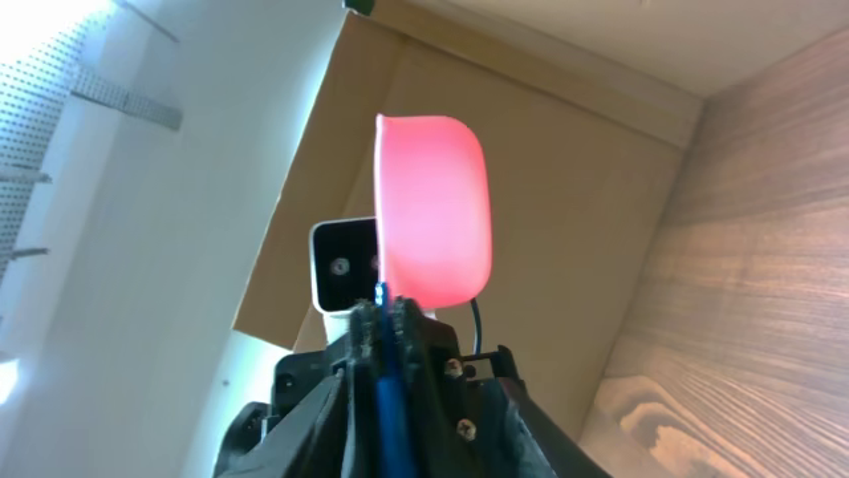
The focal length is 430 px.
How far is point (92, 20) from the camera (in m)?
1.80
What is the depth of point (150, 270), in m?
2.25
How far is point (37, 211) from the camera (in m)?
2.00
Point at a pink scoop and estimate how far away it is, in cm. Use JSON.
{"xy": [431, 191], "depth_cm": 13.3}
